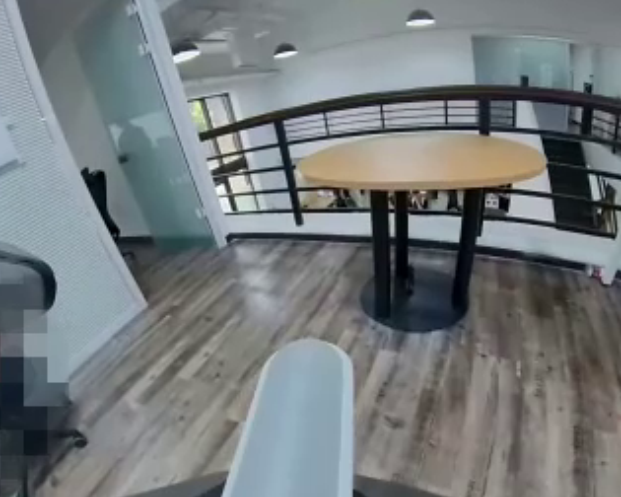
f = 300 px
Give me the range from the camera to the round pedestal table at (422, 160).
A: 0.2 meters B: 0.1 meters C: 1.0 meters D: 0.5 meters
C: 1.0 meters
which is deeper the spot at (426, 415) or the spot at (527, 261)
A: the spot at (426, 415) B: the spot at (527, 261)
B: the spot at (527, 261)
Depth order question: does the spot at (227, 332) come after the spot at (241, 290) going away from the camera?
A: Yes B: No
B: No
How far into the scene is the spot at (150, 131), counting from the camera?
A: 1.6 meters B: 2.3 meters
B: 2.3 meters
Let me check the distance from the spot at (150, 131) to the round pedestal table at (422, 160).
A: 2.2 meters B: 1.1 meters
A: 2.2 meters
What is the depth value of the spot at (154, 255)?
A: 2.8 meters B: 5.5 meters
A: 2.8 meters
What's the range from the camera to the spot at (322, 66)?
A: 6.6 meters B: 3.8 meters
A: 6.6 meters
